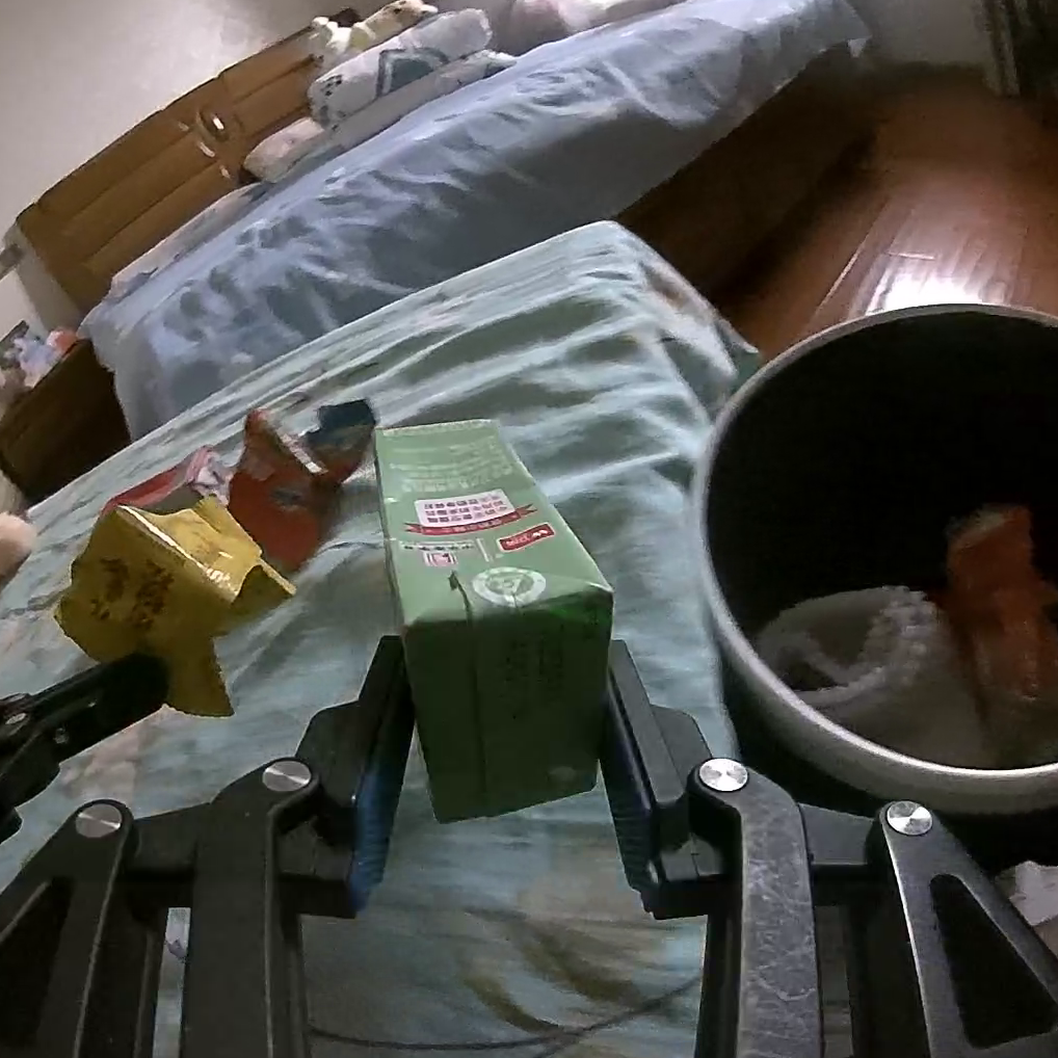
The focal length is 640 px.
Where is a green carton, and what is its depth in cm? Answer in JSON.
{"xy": [503, 604], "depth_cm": 9.0}
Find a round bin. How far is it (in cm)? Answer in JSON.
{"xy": [890, 426], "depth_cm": 23.8}
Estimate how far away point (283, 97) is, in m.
2.214
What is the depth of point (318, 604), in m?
0.234
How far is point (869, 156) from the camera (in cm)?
131.2
